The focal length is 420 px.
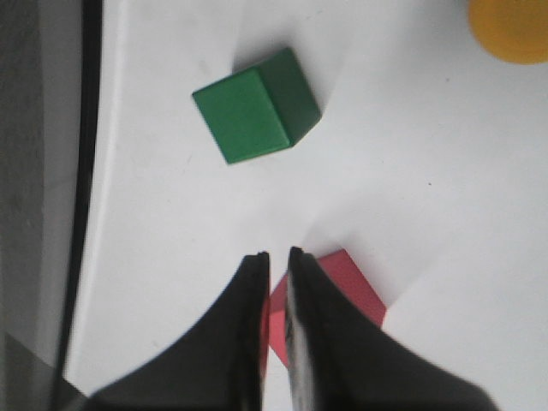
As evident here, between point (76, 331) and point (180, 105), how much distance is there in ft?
1.306

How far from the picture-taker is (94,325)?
1.700 feet

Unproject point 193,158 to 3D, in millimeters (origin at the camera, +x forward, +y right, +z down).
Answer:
(319, -61, -22)

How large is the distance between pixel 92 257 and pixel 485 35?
42.1 cm

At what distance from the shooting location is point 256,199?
0.310m

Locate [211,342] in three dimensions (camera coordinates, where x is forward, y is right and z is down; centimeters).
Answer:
(7.1, -1.1, 2.6)

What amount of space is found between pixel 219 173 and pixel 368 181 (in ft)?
0.370

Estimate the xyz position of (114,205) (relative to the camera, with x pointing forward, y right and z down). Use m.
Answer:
(0.390, -0.147, 0.016)

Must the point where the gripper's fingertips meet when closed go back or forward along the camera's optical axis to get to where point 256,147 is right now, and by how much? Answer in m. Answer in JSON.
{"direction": "forward", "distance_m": 0.111}

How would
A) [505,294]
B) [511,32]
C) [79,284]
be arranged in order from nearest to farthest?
[511,32] < [505,294] < [79,284]

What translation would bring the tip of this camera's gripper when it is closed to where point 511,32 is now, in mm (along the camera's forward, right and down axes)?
(22, 77, -83)

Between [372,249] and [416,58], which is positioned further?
[372,249]

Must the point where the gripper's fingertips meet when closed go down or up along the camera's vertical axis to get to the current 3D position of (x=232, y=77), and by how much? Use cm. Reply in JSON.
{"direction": "up", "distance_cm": 8.9}

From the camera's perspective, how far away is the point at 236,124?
226mm

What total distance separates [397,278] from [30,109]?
25.8 cm

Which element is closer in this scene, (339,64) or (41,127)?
(339,64)

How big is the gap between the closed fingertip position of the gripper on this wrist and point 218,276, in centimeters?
26.4

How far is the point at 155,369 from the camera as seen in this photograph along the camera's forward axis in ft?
0.204

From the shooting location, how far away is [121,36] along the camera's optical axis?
292 millimetres

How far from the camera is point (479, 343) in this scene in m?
0.278

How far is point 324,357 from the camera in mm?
66

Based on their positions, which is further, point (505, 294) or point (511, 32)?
point (505, 294)

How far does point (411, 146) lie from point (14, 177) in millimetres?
253

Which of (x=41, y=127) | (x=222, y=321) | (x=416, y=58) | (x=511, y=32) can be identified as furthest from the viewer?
(x=41, y=127)

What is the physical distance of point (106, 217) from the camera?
40.4cm

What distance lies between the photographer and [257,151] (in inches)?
9.01

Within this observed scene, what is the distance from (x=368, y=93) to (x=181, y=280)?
10.07 inches
